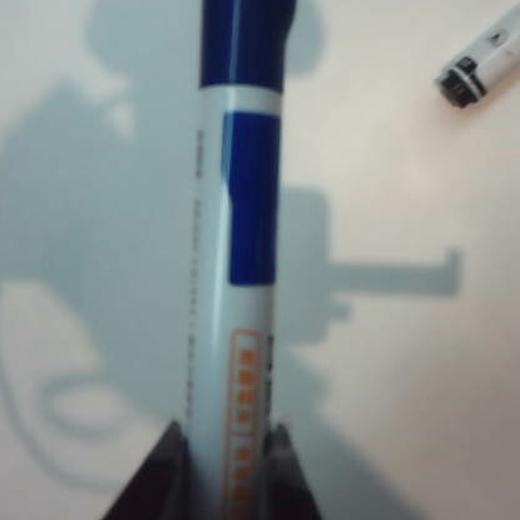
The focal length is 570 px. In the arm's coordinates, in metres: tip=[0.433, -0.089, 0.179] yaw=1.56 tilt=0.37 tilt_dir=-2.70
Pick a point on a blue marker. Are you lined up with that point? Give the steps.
Blue marker: at (239, 219)
Spot straight below the gripper: (224, 448)
Error right in the picture ≈ 0.003 m
Error up in the picture ≈ 0.040 m
Picture right, in the arm's axes = (cos(yaw), sin(yaw)) = (cos(1.56), sin(1.56)) = (0.011, 1.000)
Picture up, in the arm's axes = (-sin(yaw), cos(yaw)) = (-1.000, 0.011)
Move = error right * picture right + error up * picture up = 0.003 * (0.011, 1.000) + 0.040 * (-1.000, 0.011) = (-0.040, 0.003) m
Goal = tip + move = (0.433, -0.089) + (-0.040, 0.003) = (0.393, -0.086) m
Distance to move = sqrt((-0.040)^2 + 0.003^2) = 0.040 m
Lined up (within 0.02 m)? 0.040 >= 0.02, so no
